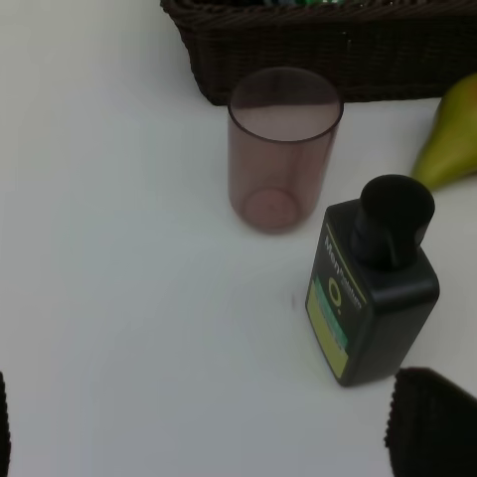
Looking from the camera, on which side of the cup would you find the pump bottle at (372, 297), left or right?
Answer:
right
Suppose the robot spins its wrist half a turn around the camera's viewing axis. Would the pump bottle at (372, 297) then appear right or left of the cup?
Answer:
left
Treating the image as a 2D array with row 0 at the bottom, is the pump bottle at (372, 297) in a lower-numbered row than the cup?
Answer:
yes
